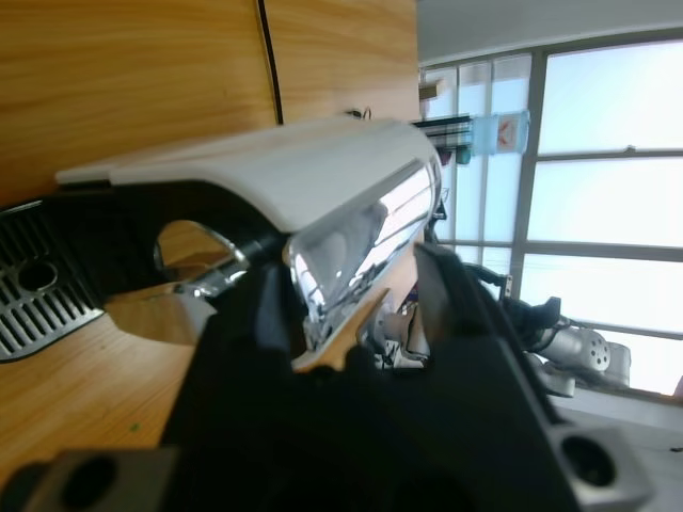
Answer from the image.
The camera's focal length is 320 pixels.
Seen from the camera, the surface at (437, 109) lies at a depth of 209 centimeters.
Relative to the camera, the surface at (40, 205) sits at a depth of 19 centimeters.
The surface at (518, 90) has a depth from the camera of 190 centimeters.
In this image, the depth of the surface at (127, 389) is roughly 27 centimeters.
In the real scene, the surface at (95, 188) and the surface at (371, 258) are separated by 16 centimeters, point to point.
